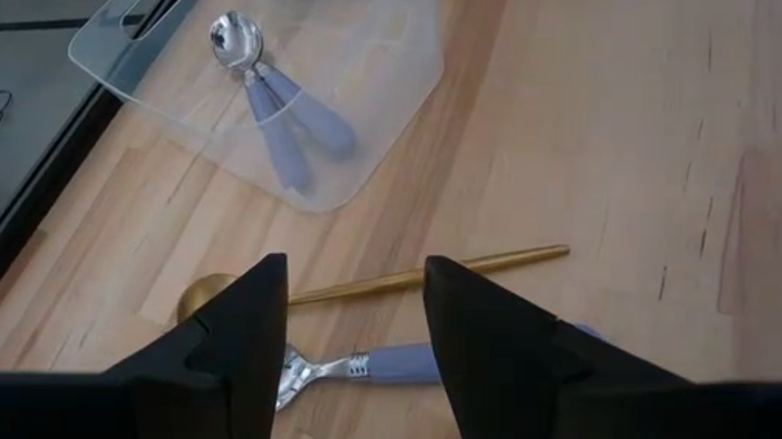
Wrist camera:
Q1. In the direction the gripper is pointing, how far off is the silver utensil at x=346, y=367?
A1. 7.3 centimeters

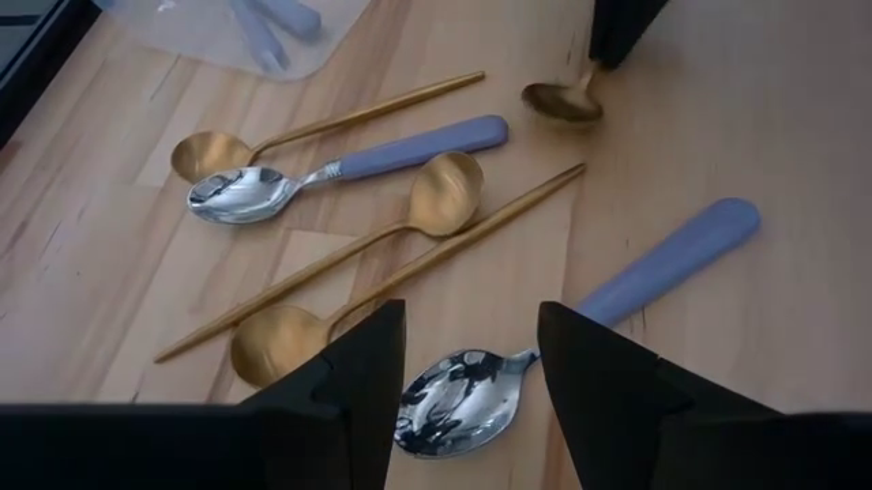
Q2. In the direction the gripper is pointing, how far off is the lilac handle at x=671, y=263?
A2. 6.9 centimeters

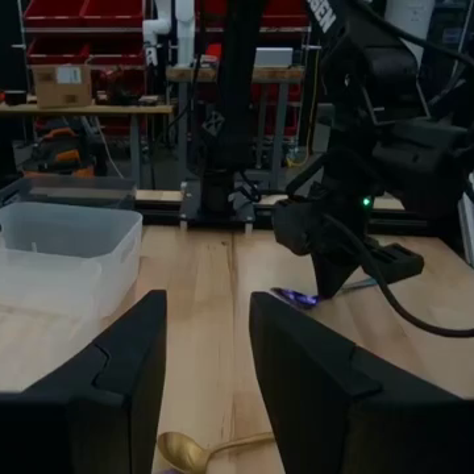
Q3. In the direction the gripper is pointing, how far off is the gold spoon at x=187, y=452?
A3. 14.1 centimeters

